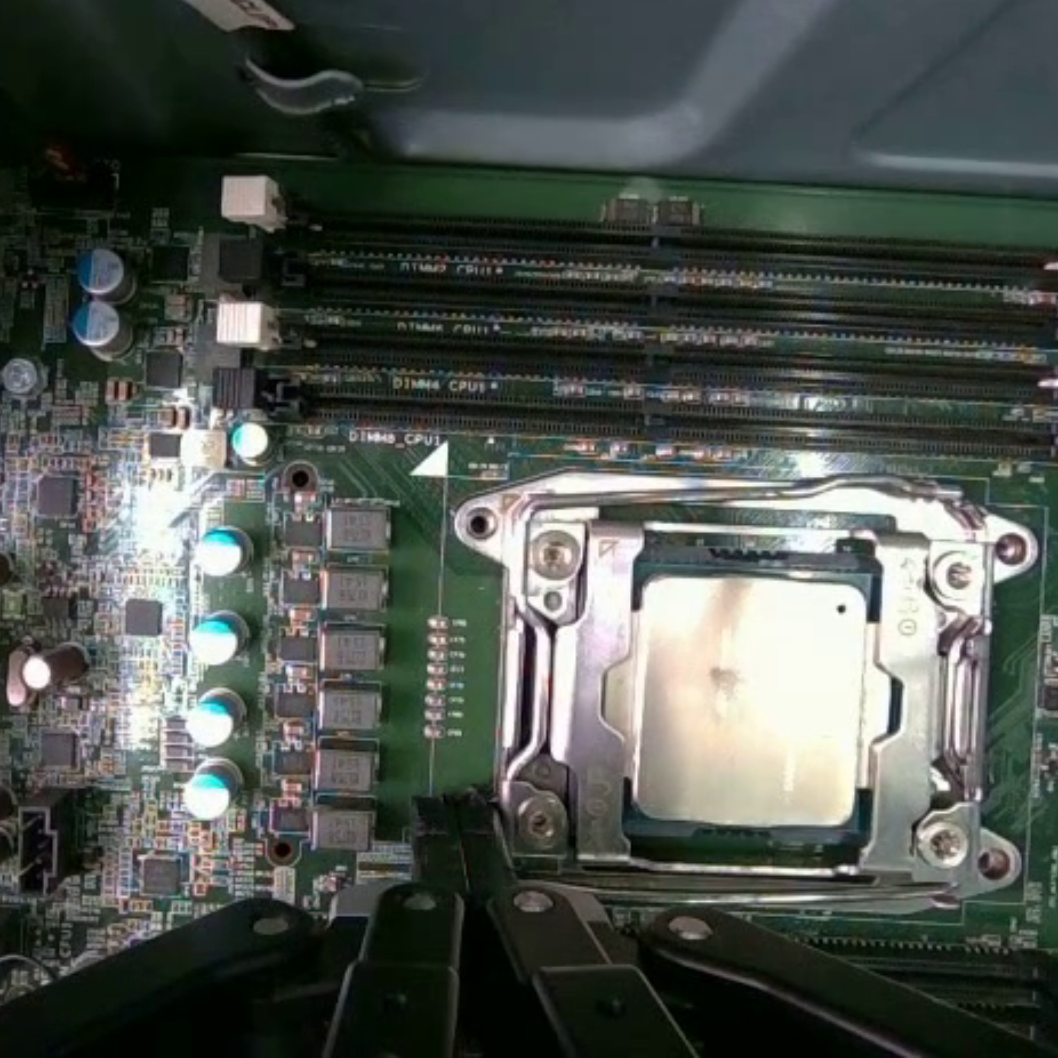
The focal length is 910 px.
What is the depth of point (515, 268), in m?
0.160
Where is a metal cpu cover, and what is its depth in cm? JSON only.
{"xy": [743, 663], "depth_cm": 15.3}
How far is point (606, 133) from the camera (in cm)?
15.4
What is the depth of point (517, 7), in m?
0.120
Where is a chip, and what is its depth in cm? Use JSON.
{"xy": [353, 647], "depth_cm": 15.4}
